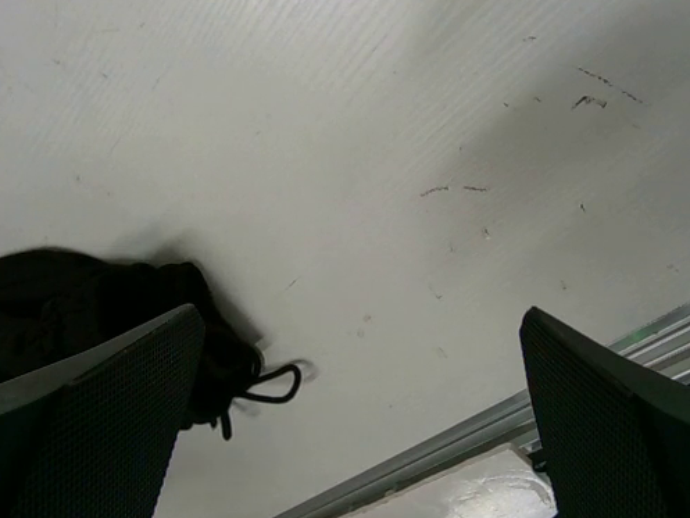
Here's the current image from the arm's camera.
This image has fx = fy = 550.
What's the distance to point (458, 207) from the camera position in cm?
It's about 29.0 cm away.
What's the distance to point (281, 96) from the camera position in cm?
It's about 28.3 cm away.
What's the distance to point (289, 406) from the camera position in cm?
It's about 42.2 cm away.
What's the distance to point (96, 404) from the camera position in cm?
It's about 9.9 cm away.
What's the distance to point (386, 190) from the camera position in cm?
It's about 29.6 cm away.
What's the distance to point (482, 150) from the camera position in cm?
It's about 26.9 cm away.
